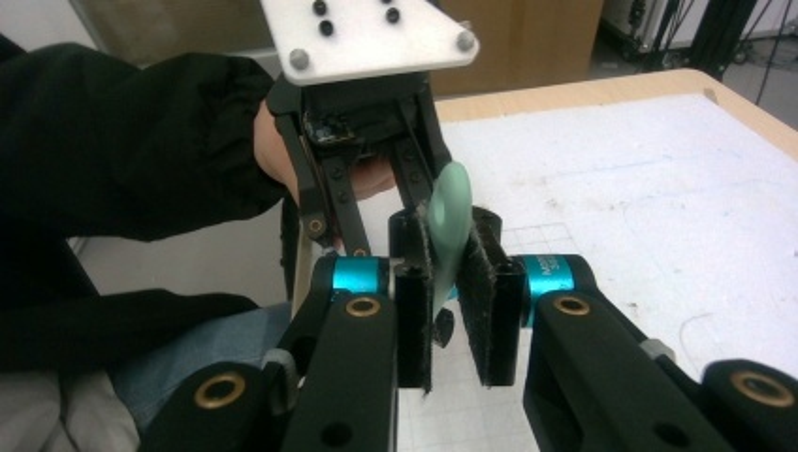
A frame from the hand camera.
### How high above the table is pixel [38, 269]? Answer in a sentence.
It's 3.9cm up.

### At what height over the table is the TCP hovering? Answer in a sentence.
The tips are 19.7cm up.

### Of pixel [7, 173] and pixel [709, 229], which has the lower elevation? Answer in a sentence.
Pixel [709, 229] is lower.

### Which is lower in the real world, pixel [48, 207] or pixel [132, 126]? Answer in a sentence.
Pixel [48, 207] is lower.

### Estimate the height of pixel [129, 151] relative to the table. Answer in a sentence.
Its height is 14.8cm.

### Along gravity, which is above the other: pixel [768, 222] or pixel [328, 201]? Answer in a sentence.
Pixel [328, 201] is higher.

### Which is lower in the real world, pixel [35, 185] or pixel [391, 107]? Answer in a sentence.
It's pixel [35, 185].

